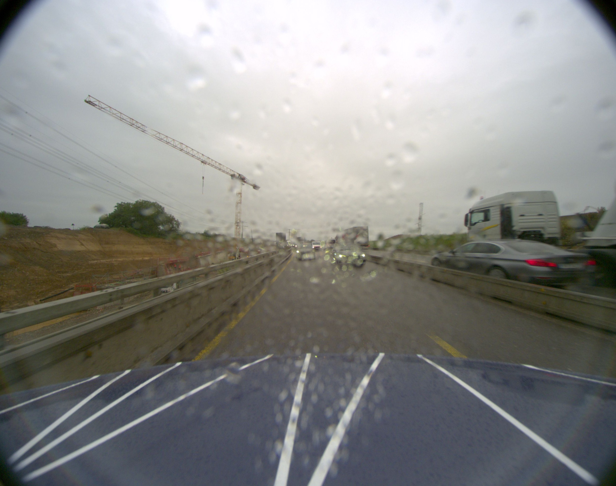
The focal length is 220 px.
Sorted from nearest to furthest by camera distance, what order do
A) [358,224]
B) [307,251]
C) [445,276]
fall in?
[445,276]
[307,251]
[358,224]

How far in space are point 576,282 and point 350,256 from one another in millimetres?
9607

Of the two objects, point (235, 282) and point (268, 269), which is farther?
point (268, 269)

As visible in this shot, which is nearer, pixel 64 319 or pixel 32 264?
pixel 64 319

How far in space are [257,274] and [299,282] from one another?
1760 millimetres

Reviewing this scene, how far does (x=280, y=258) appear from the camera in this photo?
15247mm

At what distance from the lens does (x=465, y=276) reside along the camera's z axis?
7.62 m

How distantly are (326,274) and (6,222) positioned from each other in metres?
89.6

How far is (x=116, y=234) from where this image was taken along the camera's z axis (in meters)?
73.1

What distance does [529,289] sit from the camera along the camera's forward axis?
5.44m

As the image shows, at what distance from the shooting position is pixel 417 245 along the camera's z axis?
122ft

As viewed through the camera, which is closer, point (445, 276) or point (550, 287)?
point (550, 287)

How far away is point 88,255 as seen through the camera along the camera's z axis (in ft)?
189

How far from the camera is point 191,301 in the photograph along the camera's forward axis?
3552mm

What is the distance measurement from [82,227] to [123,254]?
43.5 feet

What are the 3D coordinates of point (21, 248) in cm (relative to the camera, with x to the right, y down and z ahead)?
(-6066, 58, 4556)

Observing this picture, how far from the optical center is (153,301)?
12.7ft

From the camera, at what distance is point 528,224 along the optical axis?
27.1ft

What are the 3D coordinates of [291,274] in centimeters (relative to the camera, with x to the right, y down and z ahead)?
(-96, 153, 1137)

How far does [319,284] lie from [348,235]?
107 ft

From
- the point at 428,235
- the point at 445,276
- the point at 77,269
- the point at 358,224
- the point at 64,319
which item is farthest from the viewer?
the point at 77,269

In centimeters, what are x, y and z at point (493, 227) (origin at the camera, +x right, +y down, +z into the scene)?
(829, -79, 974)

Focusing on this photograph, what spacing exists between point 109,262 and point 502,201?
77.9 m
